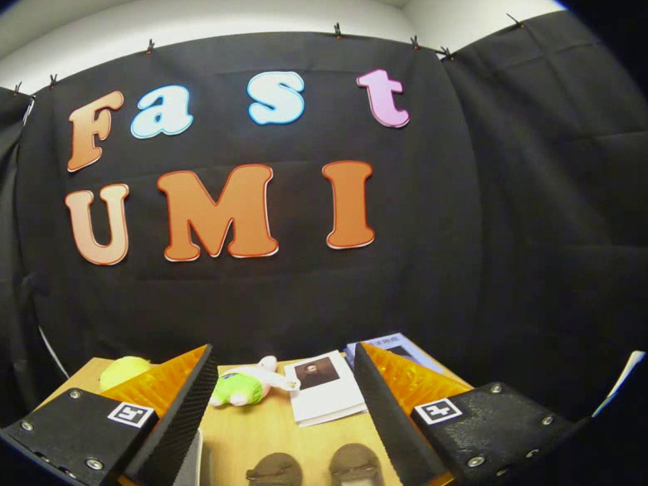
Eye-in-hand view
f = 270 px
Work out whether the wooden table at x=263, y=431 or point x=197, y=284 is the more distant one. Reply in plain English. Of the wooden table at x=263, y=431 and point x=197, y=284, the one with the larger depth is point x=197, y=284.
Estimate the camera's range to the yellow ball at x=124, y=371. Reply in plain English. The depth at the yellow ball at x=124, y=371 is 48.4 cm.
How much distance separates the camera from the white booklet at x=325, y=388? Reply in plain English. The range from the camera to the white booklet at x=325, y=388 is 55.4 cm.
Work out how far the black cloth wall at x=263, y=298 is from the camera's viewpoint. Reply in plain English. The depth at the black cloth wall at x=263, y=298 is 82.2 cm.
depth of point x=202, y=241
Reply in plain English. Along the camera's viewing axis, point x=202, y=241 is 77.1 cm out.
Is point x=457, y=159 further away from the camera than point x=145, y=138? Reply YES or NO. YES
